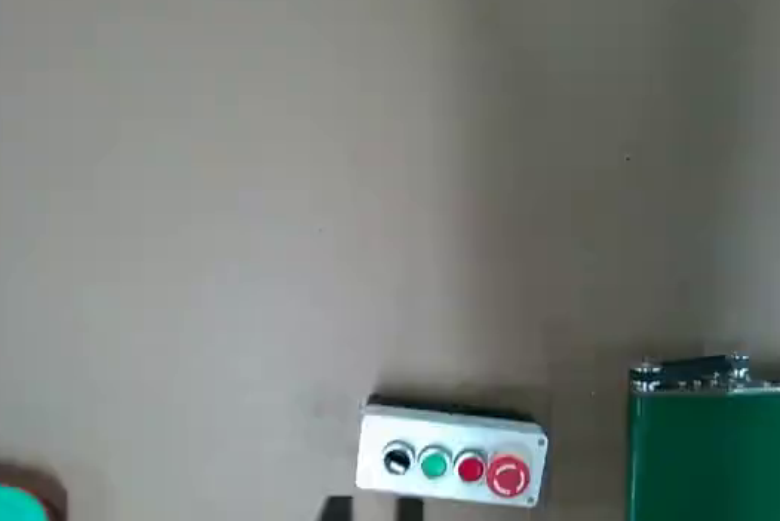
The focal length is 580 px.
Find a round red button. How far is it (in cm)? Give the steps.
Location: (509, 474)
Edge pixels: (507, 454), (507, 496)
Span in pixels = 496 - 454 = 42 px
Physical span ≈ 3.7 cm
Depth = focal length * physical span / span in pixels = 580 * 3.7 / 42 = 51.1 cm
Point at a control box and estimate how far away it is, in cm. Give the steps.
Location: (415, 451)
Edge pixels: (358, 445), (543, 466)
Span in pixels = sqrt((543 - 358)^2 + (466 - 445)^2) = 186 px
Physical span ≈ 16.9 cm
Depth = focal length * physical span / span in pixels = 580 * 16.9 / 186 = 52.7 cm
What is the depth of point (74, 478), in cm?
59.8
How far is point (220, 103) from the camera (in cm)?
52.9
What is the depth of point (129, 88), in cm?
52.7
